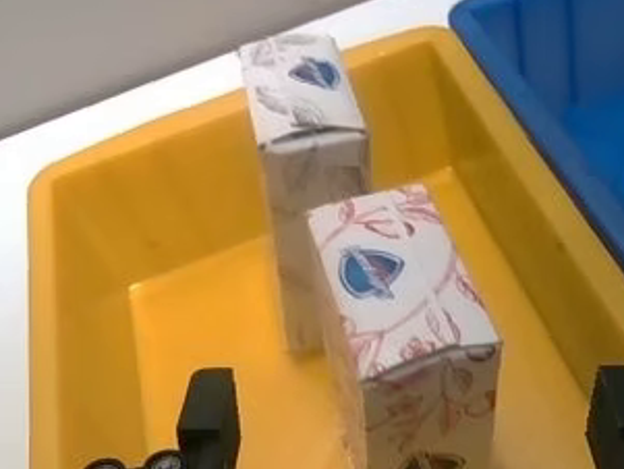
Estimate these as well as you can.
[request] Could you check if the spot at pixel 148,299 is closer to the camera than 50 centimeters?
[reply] Yes
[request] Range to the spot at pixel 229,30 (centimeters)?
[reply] 48.4
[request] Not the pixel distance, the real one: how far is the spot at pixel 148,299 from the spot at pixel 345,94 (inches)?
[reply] 7.2
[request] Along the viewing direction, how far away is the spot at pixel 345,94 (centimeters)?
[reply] 21.4
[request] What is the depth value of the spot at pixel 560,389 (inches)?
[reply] 10.9
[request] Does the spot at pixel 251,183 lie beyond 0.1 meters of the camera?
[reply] Yes
